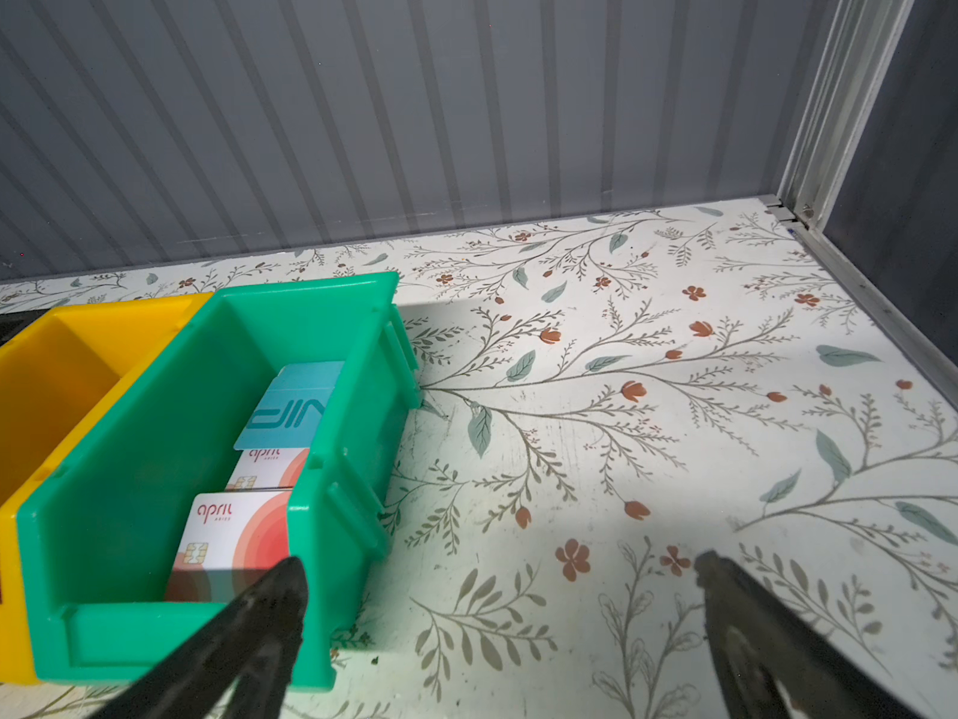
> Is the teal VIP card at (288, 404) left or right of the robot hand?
Compared with the jaws, the teal VIP card at (288, 404) is off to the left.
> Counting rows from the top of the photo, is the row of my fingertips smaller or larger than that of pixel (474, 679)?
The row number is smaller for the fingertips.
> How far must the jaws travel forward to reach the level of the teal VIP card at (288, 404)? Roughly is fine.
The along-axis distance from the fingertips to the teal VIP card at (288, 404) works out to 149 mm.
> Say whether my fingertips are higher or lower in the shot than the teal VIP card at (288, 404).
In the shot, the fingertips appear lower than the teal VIP card at (288, 404).
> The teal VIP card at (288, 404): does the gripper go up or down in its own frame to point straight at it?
In the end effector's frame, the vertical direction toward the teal VIP card at (288, 404) is down.
